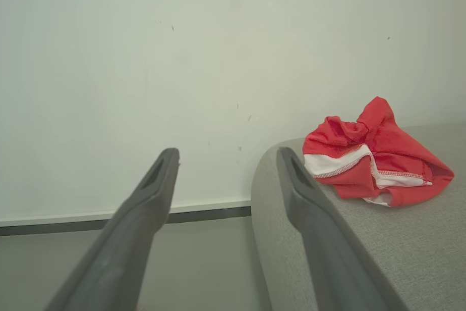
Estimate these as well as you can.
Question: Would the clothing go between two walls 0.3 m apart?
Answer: yes

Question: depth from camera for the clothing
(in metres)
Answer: about 0.335 m

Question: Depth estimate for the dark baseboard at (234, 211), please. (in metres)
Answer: about 0.823 m

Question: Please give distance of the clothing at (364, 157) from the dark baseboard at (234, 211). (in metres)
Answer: about 0.557 m

